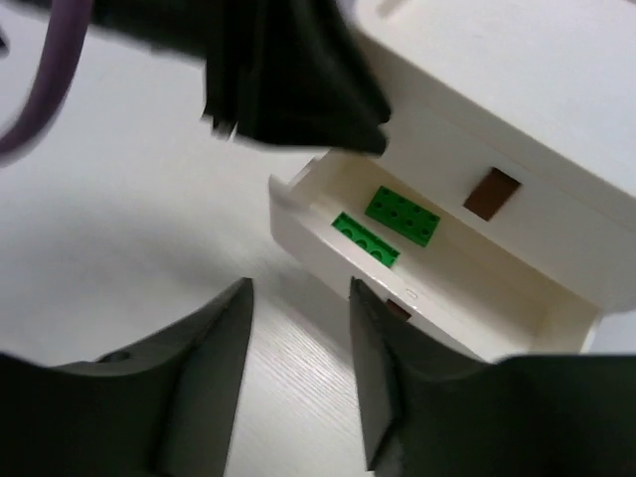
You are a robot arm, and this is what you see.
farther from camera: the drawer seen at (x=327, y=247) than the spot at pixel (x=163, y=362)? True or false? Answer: true
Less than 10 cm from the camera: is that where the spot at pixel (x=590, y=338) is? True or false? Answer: false
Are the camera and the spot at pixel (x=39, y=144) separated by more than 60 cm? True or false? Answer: false
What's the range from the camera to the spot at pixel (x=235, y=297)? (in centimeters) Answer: 12.1 cm
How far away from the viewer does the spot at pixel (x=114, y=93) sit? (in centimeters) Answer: 48.7 cm
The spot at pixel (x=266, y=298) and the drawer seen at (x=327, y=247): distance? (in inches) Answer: 5.7 in
